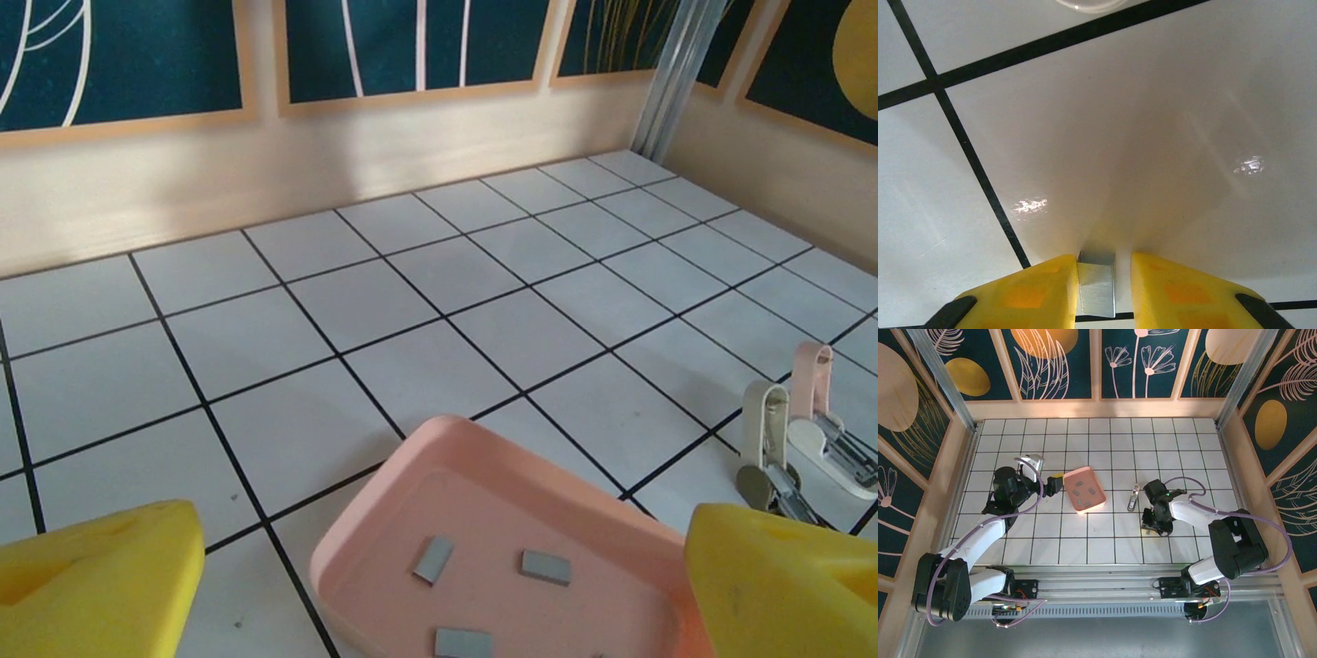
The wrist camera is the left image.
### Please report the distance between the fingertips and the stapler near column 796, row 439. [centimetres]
40.3 centimeters

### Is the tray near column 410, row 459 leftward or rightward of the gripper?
left

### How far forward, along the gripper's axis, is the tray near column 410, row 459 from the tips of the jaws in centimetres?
18.1 centimeters

